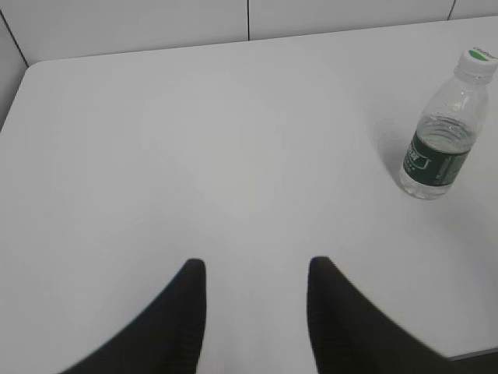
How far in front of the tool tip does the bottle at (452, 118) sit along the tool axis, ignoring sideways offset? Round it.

23 cm

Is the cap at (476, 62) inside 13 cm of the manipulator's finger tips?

Nope

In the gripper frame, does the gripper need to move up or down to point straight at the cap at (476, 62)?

Up

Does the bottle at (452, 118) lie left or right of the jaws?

Right

